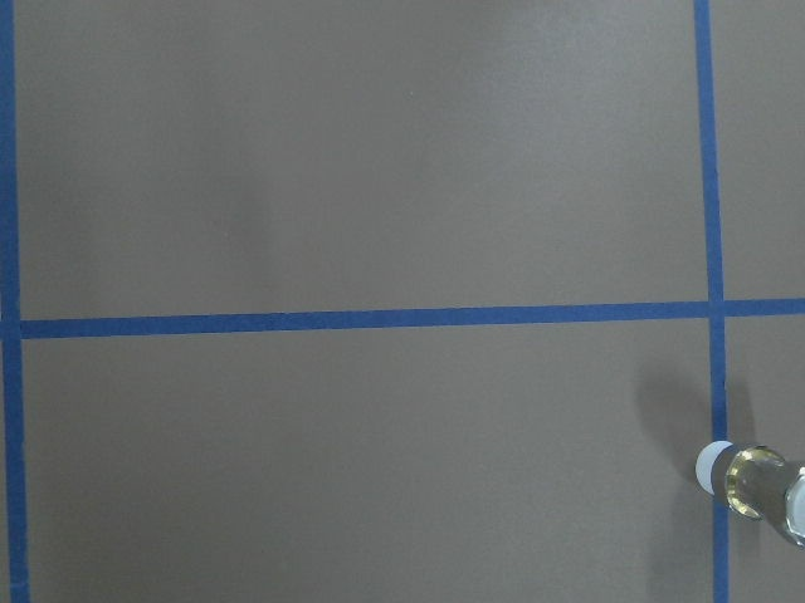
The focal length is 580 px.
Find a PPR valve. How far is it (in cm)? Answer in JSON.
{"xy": [750, 478], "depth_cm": 30.7}
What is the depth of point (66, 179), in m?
0.316
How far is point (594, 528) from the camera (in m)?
0.345
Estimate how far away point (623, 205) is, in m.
0.347
